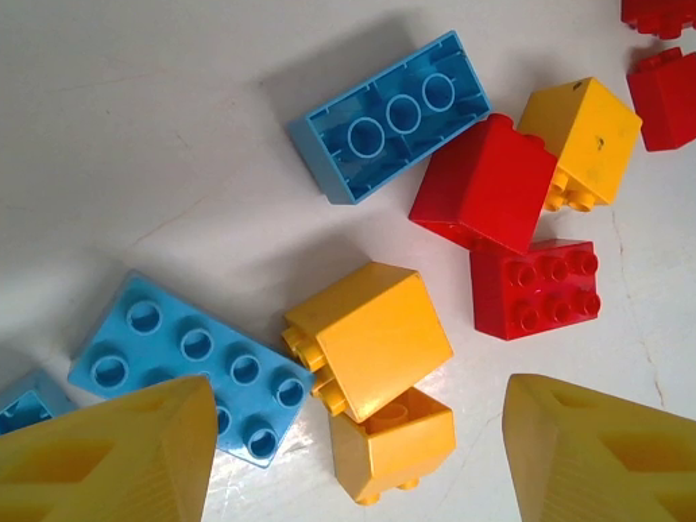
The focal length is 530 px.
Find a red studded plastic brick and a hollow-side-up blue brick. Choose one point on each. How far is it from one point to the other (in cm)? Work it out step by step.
Red studded plastic brick: pixel (536, 293), depth: about 20.0 cm
Hollow-side-up blue brick: pixel (33, 401), depth: about 13.1 cm
Difference in the image plane: about 15.0 cm
Depth difference = 20.0 - 13.1 = 6.9 cm
Distance = sqrt(difference in the image plane^2 + depth difference^2) = sqrt(15.0^2 + 6.9^2) = 16.5 cm
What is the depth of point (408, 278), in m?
0.163
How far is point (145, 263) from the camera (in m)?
0.161
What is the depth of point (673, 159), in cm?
26.3
